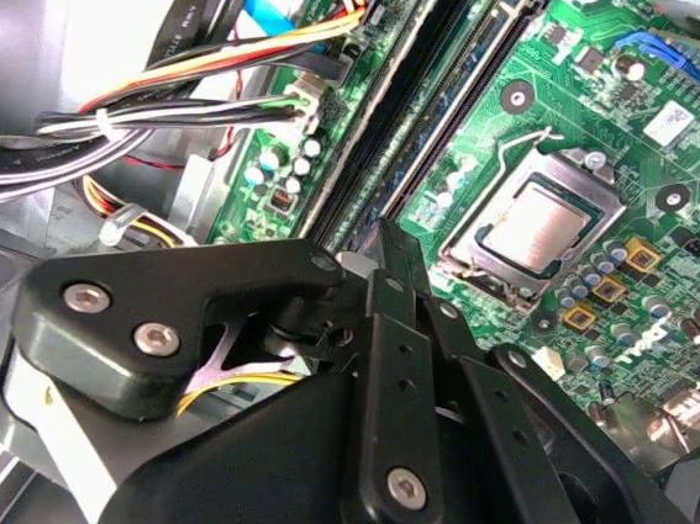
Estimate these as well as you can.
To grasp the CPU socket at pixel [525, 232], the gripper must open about 6.6 cm.
